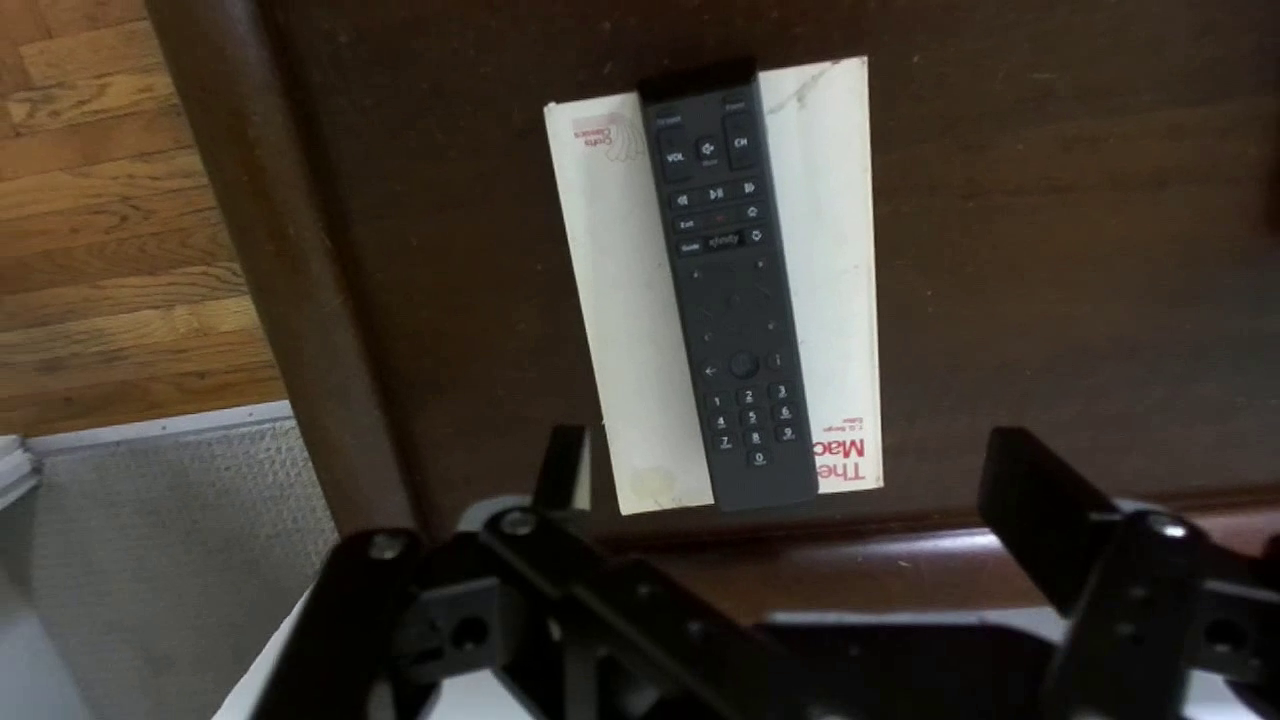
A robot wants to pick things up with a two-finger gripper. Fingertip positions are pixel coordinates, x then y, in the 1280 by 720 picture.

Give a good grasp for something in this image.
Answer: [[655, 313], [814, 285]]

